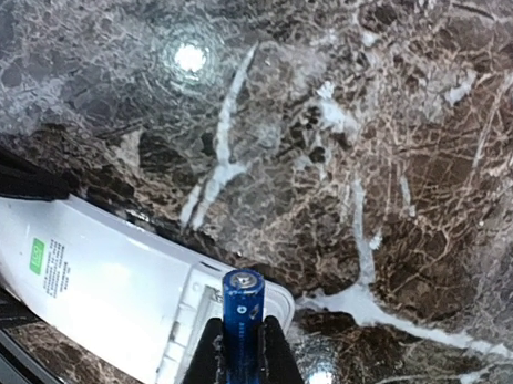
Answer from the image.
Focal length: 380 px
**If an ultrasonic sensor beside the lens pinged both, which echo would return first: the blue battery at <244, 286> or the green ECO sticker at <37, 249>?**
the blue battery

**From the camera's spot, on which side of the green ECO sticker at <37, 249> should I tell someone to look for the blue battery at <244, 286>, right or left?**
right

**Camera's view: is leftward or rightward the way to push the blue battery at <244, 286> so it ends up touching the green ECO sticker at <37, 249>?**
leftward

